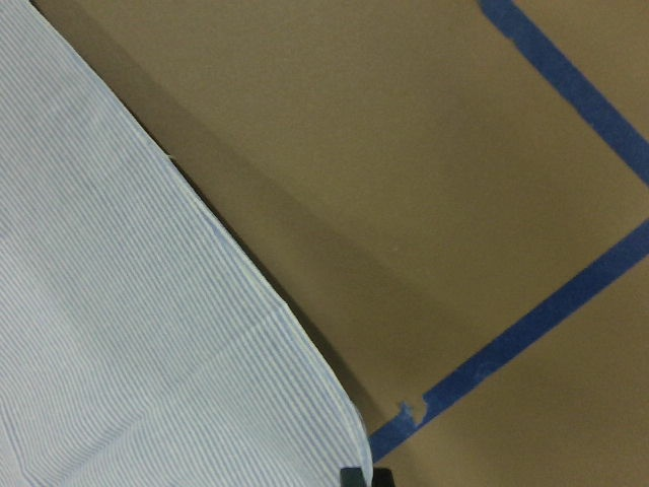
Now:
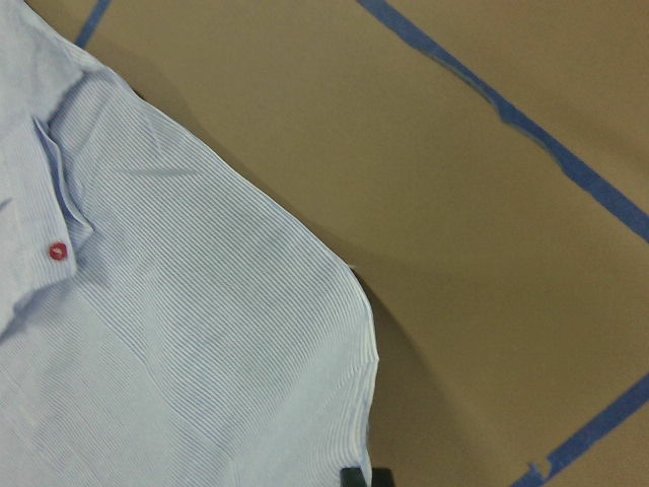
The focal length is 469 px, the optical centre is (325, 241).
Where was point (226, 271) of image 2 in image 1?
[16, 150]
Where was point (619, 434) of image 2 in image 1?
[513, 365]
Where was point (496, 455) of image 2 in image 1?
[360, 395]
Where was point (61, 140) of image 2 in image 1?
out of view
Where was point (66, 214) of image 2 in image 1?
out of view
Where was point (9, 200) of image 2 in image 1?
out of view
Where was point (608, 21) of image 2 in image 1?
out of view
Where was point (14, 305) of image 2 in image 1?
out of view
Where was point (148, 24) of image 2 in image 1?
out of view
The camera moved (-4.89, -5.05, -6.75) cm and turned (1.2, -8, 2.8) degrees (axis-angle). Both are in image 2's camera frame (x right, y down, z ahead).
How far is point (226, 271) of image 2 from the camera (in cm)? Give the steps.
Same point in image 1: (16, 150)
Lens distortion: small
Without the rotation = (16, 150) rotated by (-1.2, 8, -2.8) degrees = (100, 179)
Parallax in x = 100 - 226 = -126 px
Pixels from centre = 100 - 325 = -225 px
Depth = (focal length * move right - pixels from centre * move ahead) / parallax = (469 * (-4.89) - (-225) * (-6.75)) / (-126) = (-2293.41 - 1518.75) / (-126) = -3812.16 / (-126) = 30.3 cm
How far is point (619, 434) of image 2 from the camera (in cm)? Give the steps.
Same point in image 1: (513, 365)
Lens distortion: small
Without the rotation = (513, 365) rotated by (-1.2, 8, -2.8) degrees = (602, 373)
Parallax in y = 373 - 434 = -61 px
Pixels from centre = 373 - 241 = 132 px
Depth = (focal length * move down - pixels from centre * move ahead) / parallax = (469 * (-5.05) - 132 * (-6.75)) / (-61) = (-2368.45 - (-891)) / (-61) = -1477.45 / (-61) = 24.2 cm
